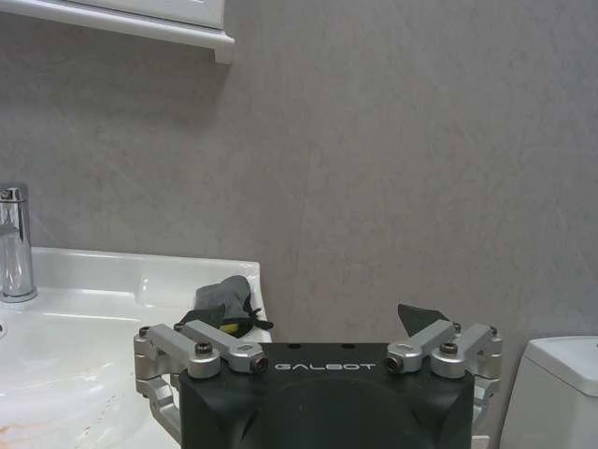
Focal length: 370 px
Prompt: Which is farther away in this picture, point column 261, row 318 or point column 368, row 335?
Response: point column 368, row 335

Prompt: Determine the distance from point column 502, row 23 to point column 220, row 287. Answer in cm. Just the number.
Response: 74.4

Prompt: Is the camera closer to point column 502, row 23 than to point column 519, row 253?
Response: yes

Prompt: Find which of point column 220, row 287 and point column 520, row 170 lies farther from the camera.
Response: point column 520, row 170

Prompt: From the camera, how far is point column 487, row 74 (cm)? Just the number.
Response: 73.4

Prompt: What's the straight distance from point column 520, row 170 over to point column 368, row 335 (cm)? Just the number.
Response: 50.0

